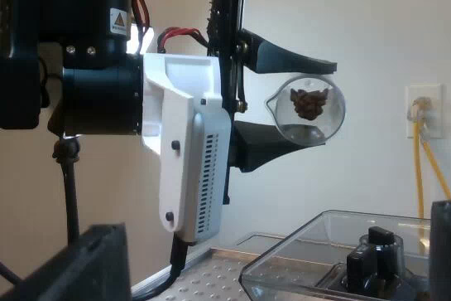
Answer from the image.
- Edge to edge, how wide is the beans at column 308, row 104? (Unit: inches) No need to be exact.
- 1 in
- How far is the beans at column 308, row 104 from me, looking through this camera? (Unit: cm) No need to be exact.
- 39 cm
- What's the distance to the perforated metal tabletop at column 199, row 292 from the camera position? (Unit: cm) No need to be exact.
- 46 cm
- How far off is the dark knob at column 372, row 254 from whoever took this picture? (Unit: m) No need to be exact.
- 0.37 m
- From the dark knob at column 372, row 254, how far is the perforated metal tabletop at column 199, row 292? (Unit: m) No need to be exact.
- 0.17 m
